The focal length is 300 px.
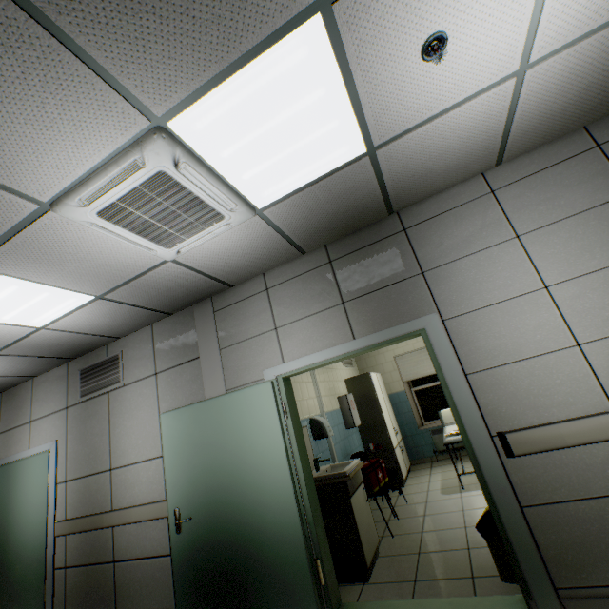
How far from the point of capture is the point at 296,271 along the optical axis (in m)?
3.45

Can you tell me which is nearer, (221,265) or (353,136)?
(353,136)

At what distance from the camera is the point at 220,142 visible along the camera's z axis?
73.5 inches

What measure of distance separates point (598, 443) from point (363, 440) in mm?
4299

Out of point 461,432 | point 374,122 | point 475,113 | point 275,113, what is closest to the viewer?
point 275,113

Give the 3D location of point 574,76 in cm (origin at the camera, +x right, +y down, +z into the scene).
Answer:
(183, -155, 207)

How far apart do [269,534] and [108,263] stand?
286 cm

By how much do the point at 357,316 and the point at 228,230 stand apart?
4.82 ft

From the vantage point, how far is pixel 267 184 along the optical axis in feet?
7.51

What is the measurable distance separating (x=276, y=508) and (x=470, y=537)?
2193 mm

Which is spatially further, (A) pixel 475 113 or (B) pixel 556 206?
(B) pixel 556 206

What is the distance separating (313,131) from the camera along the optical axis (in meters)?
1.96

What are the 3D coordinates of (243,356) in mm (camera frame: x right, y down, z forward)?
(-704, 595, 3494)

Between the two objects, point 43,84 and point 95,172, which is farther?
point 95,172

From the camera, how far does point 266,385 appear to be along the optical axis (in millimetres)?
3166

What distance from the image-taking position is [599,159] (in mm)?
2496

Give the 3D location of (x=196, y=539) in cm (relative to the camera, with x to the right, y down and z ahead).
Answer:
(-107, 232, 301)

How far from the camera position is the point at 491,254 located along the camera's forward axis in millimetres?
2672

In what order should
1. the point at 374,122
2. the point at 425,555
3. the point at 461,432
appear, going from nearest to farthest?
the point at 374,122 < the point at 461,432 < the point at 425,555

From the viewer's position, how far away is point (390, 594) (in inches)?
107

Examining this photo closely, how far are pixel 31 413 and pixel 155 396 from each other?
273 centimetres

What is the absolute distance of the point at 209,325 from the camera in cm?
376

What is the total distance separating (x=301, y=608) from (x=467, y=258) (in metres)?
3.35
